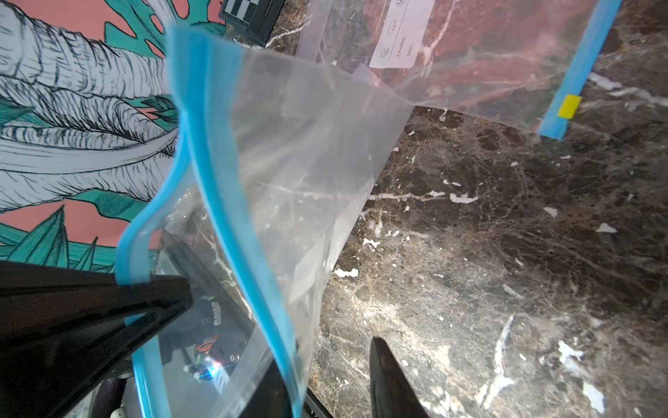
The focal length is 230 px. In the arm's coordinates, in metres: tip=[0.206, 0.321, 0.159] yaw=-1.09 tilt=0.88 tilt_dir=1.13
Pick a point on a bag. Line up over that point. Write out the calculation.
Bag: at (495, 60)
Where the gripper would land: (428, 304)
Error right in the image ≈ 0.070 m
Error up in the image ≈ 0.192 m
Image right, in the arm's axes = (cos(yaw), sin(yaw)) = (cos(-1.09), sin(-1.09)) = (0.462, -0.887)
Image up, in the arm's axes = (-sin(yaw), cos(yaw)) = (0.887, 0.462)
Move = error right × image right + error up × image up = 0.070 × (0.462, -0.887) + 0.192 × (0.887, 0.462) = (0.203, 0.027) m
New position = tip + move = (0.206, 0.321) + (0.203, 0.027) = (0.409, 0.348) m
Distance to move = √(0.203² + 0.027²) = 0.205 m
Lined up to begin with (within 0.02 m)? 0.205 ≥ 0.02, so no
